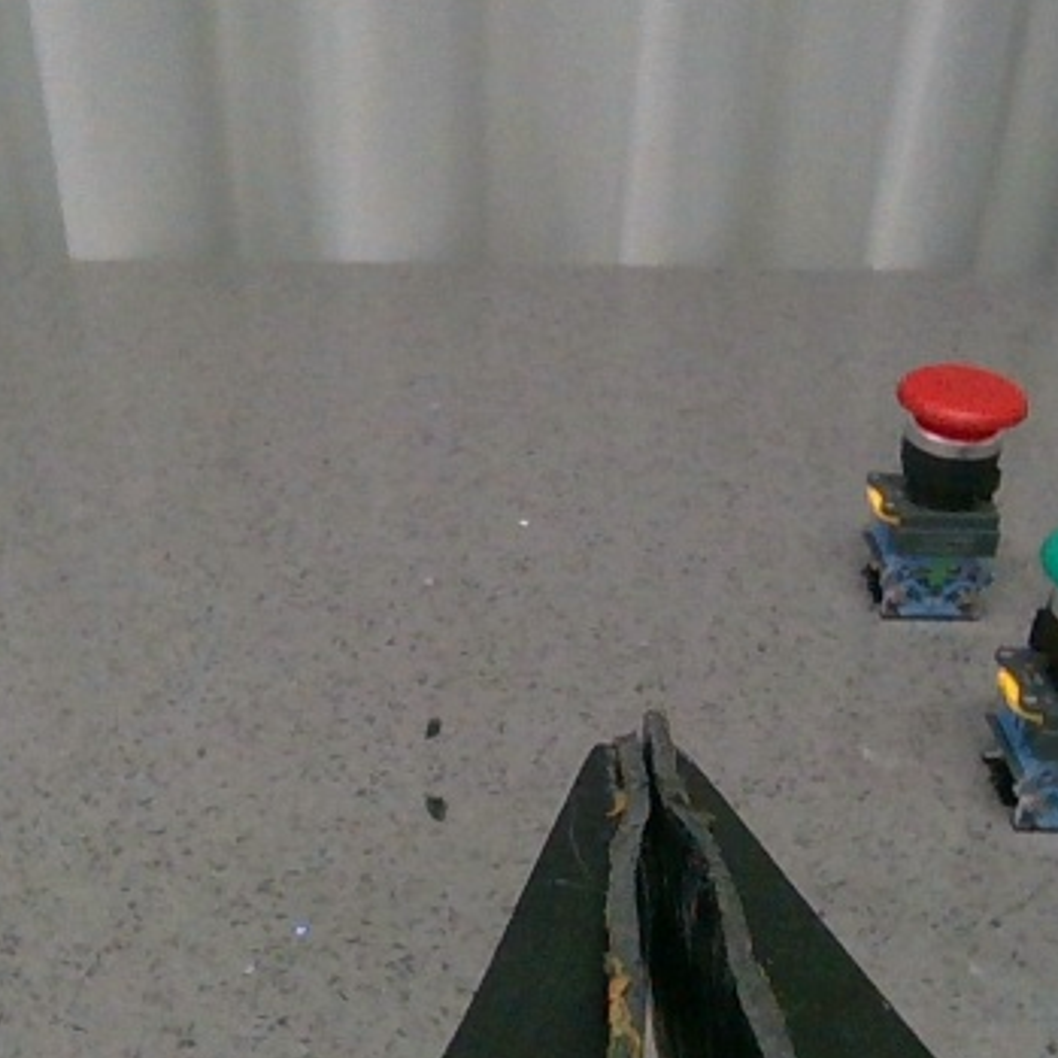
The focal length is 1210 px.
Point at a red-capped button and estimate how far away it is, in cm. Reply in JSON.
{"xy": [962, 401], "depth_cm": 36.1}
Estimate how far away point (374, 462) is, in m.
0.490
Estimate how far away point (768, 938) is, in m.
0.075
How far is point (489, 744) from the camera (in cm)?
33.9
